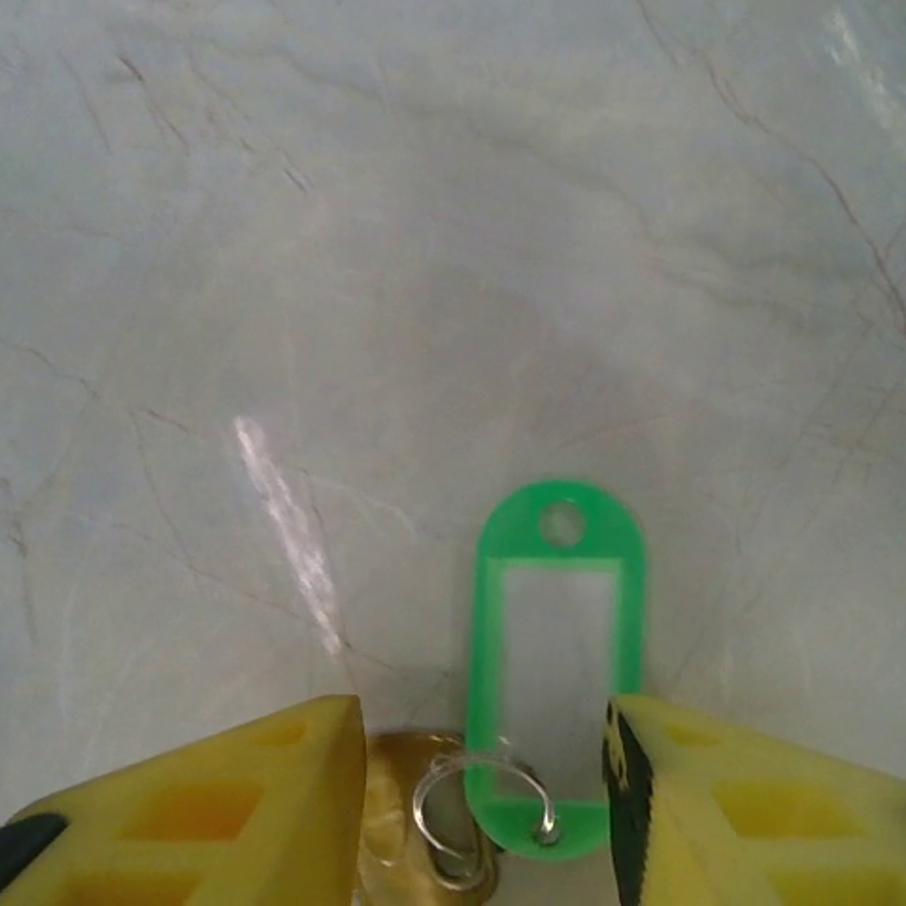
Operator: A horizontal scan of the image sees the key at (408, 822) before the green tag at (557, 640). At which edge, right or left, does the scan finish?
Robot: right
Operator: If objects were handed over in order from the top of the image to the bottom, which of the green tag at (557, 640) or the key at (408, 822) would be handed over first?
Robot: the green tag
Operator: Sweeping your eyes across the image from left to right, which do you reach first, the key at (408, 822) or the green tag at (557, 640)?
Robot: the key
